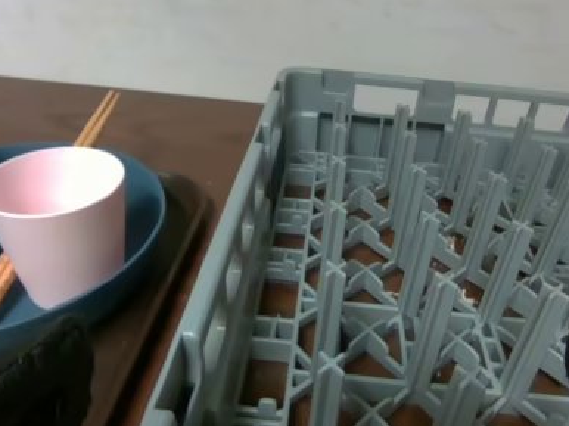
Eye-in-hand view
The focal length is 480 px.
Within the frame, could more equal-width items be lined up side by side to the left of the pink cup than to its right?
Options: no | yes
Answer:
no
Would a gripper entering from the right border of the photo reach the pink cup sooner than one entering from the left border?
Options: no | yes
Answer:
no
